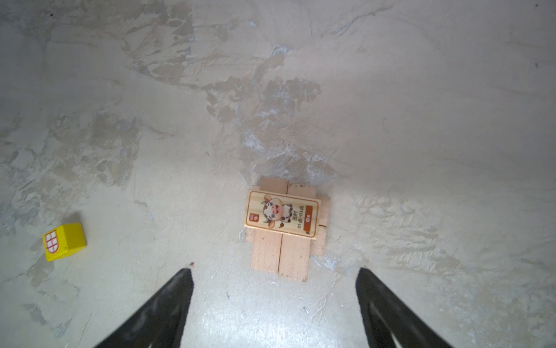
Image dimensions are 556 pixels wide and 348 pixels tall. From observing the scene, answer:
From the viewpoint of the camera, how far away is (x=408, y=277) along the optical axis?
0.580 ft

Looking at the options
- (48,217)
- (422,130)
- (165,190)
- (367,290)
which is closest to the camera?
(367,290)

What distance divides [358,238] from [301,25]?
220 millimetres

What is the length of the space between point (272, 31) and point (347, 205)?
196 mm

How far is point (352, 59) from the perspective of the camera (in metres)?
0.206

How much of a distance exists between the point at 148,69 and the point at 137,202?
6.03 inches

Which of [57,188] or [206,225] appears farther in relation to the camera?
[57,188]

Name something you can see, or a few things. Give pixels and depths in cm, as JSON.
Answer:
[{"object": "ox-printed plank", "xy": [281, 212], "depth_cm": 15.5}]

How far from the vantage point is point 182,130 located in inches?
8.94

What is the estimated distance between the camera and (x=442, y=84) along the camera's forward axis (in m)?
0.190

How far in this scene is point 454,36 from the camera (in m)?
0.193

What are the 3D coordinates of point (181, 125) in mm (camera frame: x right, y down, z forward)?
(-108, -49, 228)

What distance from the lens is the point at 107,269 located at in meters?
0.223

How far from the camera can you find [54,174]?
0.248 metres

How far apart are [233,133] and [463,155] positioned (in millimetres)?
223

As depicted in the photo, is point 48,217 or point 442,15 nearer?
point 442,15

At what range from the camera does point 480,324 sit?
165 millimetres

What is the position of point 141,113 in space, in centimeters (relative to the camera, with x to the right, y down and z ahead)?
(-16.2, -6.5, 23.8)
